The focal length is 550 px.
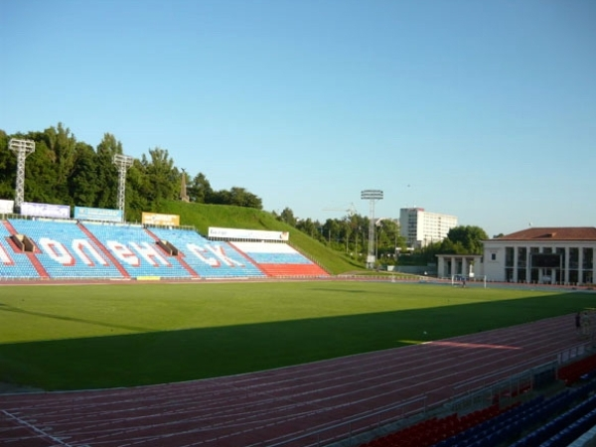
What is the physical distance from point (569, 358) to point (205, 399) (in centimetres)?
1294

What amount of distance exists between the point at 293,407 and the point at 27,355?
1004 cm

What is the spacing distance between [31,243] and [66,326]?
118 feet

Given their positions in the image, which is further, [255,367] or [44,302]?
[44,302]

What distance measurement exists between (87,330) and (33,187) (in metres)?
56.8

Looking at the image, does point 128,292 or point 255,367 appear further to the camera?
point 128,292

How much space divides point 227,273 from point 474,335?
4594 centimetres

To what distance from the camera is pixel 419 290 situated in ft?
205

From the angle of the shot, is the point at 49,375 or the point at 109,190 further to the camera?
the point at 109,190

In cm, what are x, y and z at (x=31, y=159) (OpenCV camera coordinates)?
(-3554, -854, 7375)

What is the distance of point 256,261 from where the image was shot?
255 feet

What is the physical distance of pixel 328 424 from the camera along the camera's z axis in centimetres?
1235

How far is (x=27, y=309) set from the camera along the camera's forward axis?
3000cm

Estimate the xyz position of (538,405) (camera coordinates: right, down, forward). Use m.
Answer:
(5.55, 4.20, 12.75)

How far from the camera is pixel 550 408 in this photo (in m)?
12.6

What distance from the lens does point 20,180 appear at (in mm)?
60469

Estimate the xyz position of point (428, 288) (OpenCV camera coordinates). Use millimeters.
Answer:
(15856, 7898, 67188)

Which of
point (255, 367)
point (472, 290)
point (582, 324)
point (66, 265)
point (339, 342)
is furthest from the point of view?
point (472, 290)

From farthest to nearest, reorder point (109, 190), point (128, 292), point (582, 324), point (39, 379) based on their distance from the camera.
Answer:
1. point (109, 190)
2. point (128, 292)
3. point (582, 324)
4. point (39, 379)

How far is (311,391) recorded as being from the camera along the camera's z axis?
15.1 metres

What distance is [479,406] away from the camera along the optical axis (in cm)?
1338

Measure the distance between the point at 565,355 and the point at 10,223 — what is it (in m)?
56.8

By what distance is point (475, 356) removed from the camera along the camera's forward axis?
21.3m
